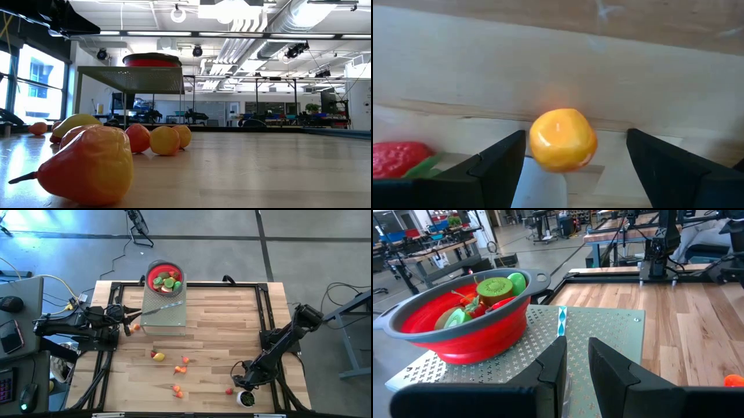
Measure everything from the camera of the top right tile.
Question: how much do i slide the jaws over and up or down so they're lined up on the strawberry seen at (x=397, y=158)
Answer: Shift 9.8 centimeters to the left and 0.6 centimeters down.

Question: Quick sanity check: is the orange fruit seen at (x=562, y=139) closer than 1.4 centimeters to the end effector tips?
Answer: No.

